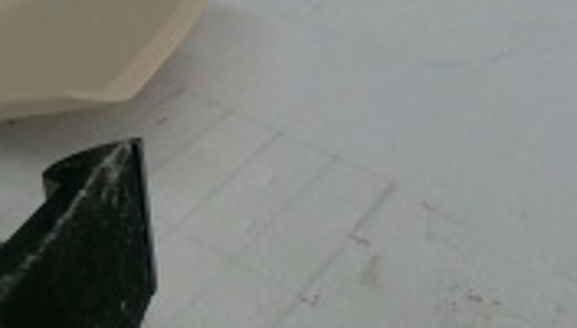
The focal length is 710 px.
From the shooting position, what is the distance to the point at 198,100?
22.6 centimetres

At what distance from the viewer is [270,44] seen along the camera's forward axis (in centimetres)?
25.2

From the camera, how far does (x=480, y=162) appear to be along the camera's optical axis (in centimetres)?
20.5

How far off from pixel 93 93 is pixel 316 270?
0.069 meters

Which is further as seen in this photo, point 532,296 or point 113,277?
point 532,296

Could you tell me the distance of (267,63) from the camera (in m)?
0.242

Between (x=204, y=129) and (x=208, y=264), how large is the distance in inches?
2.08

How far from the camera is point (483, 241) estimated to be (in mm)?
182

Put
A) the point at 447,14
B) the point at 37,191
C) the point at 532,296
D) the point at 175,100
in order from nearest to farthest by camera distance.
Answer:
the point at 532,296 → the point at 37,191 → the point at 175,100 → the point at 447,14

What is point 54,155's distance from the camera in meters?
0.205

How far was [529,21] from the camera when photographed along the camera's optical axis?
0.267m

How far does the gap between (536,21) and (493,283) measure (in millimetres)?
135

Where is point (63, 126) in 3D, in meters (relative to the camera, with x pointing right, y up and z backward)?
(-0.066, 0.011, -0.215)

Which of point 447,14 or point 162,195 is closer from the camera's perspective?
point 162,195

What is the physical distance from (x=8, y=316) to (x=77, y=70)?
0.135m

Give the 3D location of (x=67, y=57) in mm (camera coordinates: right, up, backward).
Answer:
(-61, 30, -202)

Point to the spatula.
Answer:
(47,31)

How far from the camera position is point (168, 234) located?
18.3cm
